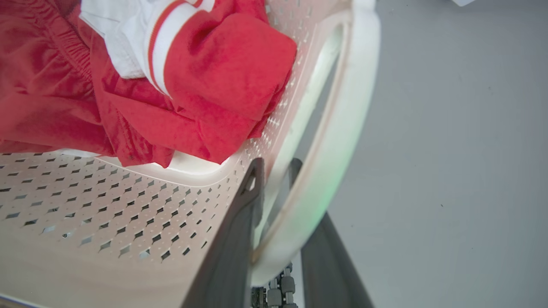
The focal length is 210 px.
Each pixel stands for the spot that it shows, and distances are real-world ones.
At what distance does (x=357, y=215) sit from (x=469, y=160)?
26.4 cm

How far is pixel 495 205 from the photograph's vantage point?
43.0 cm

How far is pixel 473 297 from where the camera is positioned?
0.448 metres

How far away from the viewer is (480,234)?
1.424 ft

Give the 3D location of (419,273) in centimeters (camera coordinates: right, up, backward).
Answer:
(31.9, -26.3, -44.3)

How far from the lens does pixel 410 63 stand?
1.313 feet

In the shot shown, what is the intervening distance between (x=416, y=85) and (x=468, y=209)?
28.7cm

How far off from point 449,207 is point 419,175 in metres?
0.100

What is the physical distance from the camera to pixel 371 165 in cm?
41.9

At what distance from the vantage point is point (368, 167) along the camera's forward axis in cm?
41.9

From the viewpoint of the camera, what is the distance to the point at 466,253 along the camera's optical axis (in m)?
0.438

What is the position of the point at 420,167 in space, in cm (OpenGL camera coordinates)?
(30.1, -3.1, -42.3)

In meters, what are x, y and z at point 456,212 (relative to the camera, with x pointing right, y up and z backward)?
(0.389, -0.129, -0.432)

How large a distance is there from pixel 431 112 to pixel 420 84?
0.061 m

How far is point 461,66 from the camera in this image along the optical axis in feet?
1.324

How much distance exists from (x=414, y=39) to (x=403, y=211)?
34.1 cm

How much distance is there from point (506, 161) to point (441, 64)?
25.9 centimetres

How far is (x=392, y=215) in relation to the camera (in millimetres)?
432
